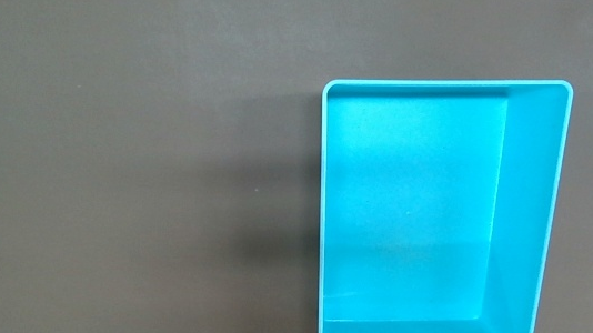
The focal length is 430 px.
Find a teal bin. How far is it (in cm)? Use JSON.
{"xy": [440, 170], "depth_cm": 52.8}
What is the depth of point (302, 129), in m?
0.512
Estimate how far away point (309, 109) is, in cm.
50.6
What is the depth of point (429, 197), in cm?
53.6
